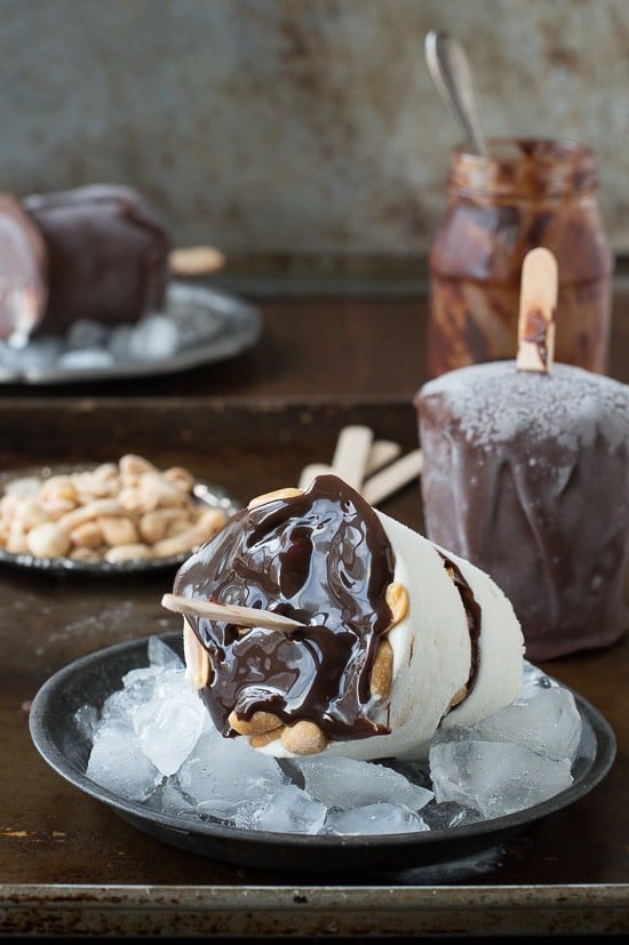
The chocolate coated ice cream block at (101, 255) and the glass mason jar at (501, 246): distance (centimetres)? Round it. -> 26 centimetres.
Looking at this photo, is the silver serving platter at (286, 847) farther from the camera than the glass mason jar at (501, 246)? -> Nope.
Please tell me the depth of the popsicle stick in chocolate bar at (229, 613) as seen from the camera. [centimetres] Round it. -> 65 centimetres.
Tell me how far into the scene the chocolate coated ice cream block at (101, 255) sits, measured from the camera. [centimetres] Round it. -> 119 centimetres.
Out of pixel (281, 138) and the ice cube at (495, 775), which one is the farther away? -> Pixel (281, 138).
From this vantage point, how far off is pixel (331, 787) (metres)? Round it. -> 0.66 metres.
